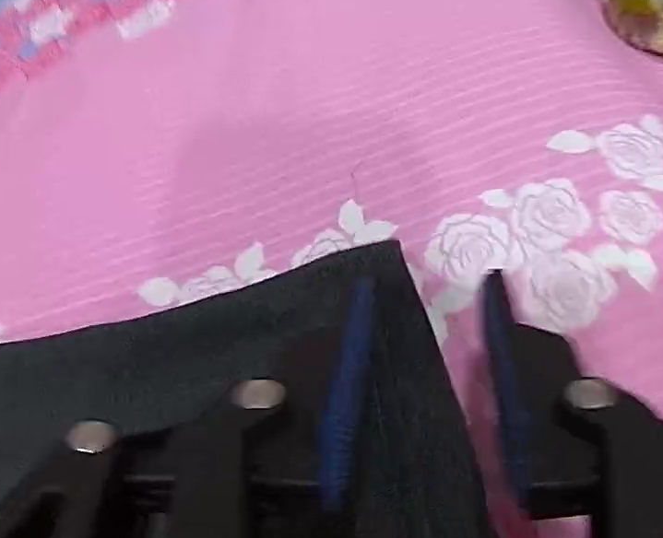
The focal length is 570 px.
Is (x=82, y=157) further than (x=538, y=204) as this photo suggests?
Yes

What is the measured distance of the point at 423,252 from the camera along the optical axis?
16.4 cm

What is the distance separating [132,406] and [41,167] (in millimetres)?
137

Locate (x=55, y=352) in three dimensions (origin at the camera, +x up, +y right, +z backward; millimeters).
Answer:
(-32, -91, -172)

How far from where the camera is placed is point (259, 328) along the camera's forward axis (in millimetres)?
162

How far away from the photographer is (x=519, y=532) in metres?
0.116

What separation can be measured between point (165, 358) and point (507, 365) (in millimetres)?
106

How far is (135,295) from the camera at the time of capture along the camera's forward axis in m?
0.183

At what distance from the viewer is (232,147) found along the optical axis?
0.687 feet

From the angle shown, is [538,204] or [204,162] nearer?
[538,204]

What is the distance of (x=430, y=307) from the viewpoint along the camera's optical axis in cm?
15.4

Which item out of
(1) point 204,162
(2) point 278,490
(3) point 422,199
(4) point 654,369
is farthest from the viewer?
(1) point 204,162

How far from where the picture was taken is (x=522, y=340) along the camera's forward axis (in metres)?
0.099

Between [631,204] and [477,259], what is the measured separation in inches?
1.98

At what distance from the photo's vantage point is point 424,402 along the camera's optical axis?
13.4 centimetres

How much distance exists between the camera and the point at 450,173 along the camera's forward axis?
0.582 feet

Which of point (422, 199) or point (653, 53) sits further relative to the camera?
point (653, 53)

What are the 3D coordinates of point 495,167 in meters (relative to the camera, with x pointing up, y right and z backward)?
(0.032, 0.052, -0.173)

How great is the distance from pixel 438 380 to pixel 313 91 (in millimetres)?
130

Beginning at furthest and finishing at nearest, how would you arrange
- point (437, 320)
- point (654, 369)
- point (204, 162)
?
point (204, 162)
point (437, 320)
point (654, 369)

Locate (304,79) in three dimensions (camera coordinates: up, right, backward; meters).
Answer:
(0.076, -0.012, -0.221)

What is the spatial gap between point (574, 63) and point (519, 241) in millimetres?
87

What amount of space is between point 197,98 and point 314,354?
0.547 feet
